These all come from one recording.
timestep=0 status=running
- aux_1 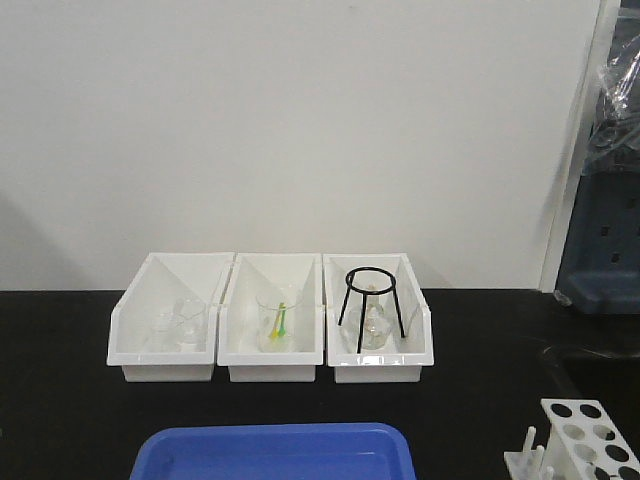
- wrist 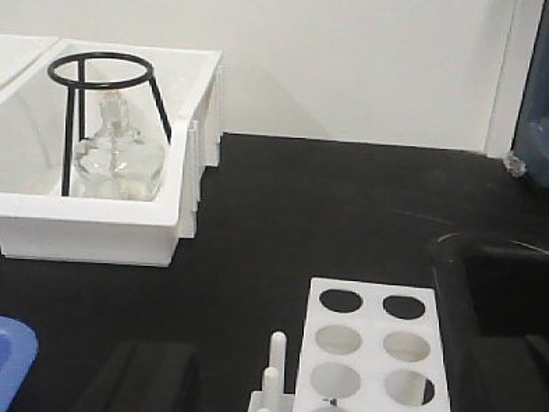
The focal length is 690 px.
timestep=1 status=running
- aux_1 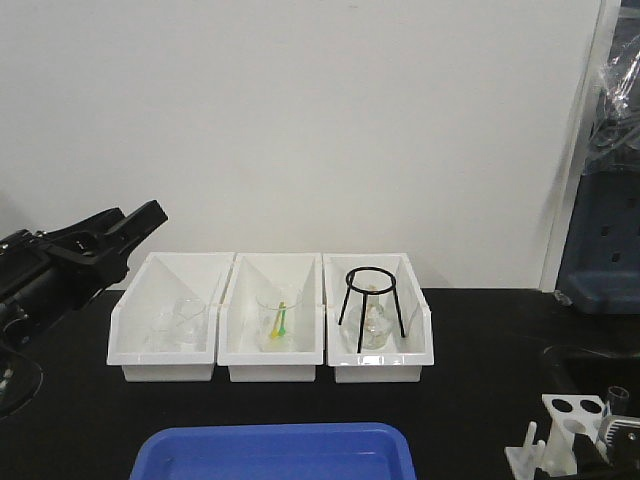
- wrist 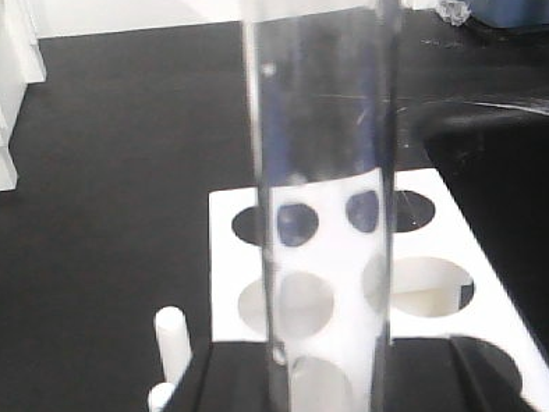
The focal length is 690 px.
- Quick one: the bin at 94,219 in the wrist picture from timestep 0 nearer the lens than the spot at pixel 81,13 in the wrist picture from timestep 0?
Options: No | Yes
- Yes
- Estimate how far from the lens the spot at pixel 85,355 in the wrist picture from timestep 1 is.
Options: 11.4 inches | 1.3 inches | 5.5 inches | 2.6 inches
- 11.4 inches
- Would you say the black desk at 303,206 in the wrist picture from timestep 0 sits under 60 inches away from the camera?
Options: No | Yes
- Yes
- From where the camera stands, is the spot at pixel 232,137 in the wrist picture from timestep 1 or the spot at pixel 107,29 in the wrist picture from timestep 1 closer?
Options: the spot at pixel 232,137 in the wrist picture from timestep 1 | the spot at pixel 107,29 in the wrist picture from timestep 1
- the spot at pixel 232,137 in the wrist picture from timestep 1
